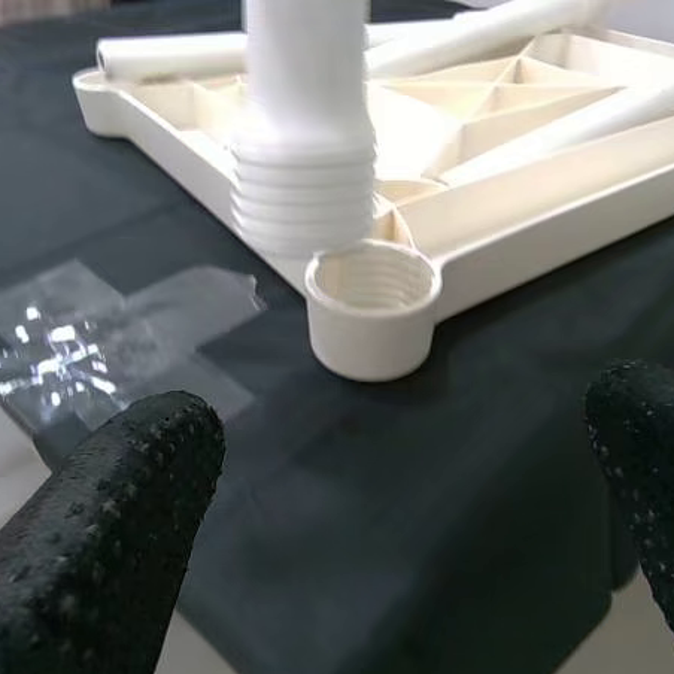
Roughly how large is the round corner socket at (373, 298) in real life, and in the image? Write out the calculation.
True span ~ 5.8 cm
Opposite edges: (373, 240), (373, 380)
Apparent span = 380 - 240 = 140 px
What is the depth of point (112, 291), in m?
0.28
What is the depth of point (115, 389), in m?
0.23
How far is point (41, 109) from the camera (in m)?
0.47
